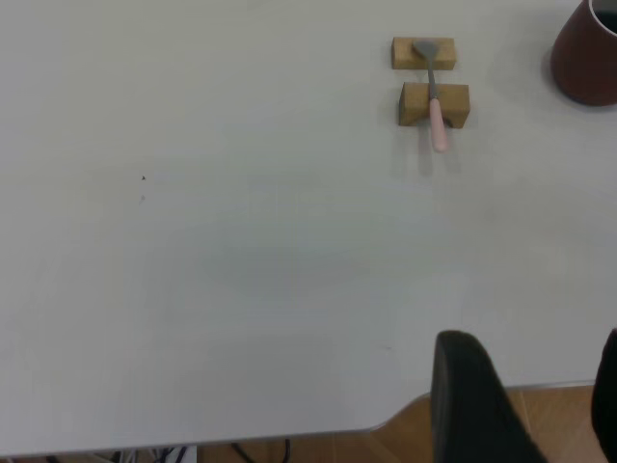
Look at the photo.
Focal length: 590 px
What's the range from the camera to the spoon at pixel (432, 90)?
a) 21 inches
b) 41 inches
Answer: a
Which is more close to camera, the spot at pixel (475, 364) or the cup at pixel (588, 58)?
a) the cup at pixel (588, 58)
b) the spot at pixel (475, 364)
Answer: b
Camera-to-spot at pixel (293, 196) range?
a) 21 inches
b) 83 inches
c) 166 inches
d) 41 inches
Answer: a
Does the worktop at pixel (242, 242) sit beyond the 27 inches mark from the camera?
a) Yes
b) No
Answer: b
What's the camera's distance to the spot at pixel (417, 314)?
a) 13 inches
b) 9 inches
c) 19 inches
Answer: c
Depth to the spot at pixel (590, 186), please.
a) 46 inches
b) 21 inches
Answer: b
